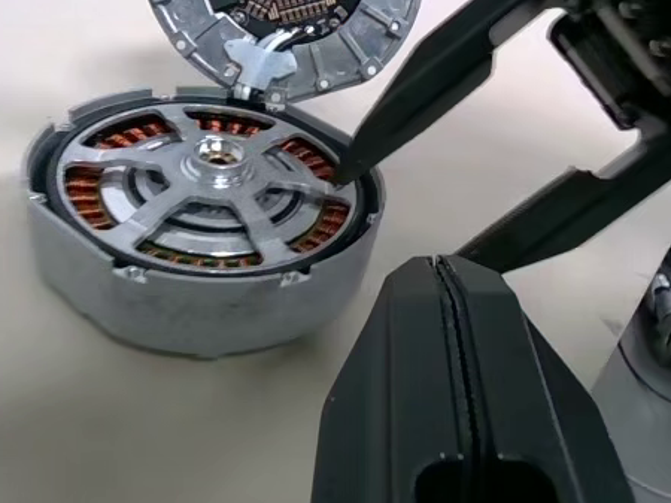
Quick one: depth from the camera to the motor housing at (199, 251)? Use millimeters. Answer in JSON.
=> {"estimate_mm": 144}
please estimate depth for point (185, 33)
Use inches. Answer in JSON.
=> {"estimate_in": 7}
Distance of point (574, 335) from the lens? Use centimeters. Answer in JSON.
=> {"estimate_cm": 18}
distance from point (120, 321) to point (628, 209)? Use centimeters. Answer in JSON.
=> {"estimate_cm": 13}
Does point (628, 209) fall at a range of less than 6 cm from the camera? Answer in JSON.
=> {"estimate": false}
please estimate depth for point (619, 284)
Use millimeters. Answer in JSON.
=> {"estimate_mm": 203}
